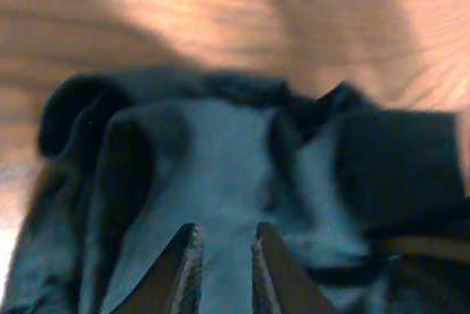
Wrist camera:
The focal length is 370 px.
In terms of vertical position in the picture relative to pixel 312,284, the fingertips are further up.
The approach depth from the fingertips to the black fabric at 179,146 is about 7.8 centimetres.
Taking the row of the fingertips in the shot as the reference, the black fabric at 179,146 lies above it.
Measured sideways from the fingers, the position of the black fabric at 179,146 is 1.9 centimetres to the left.
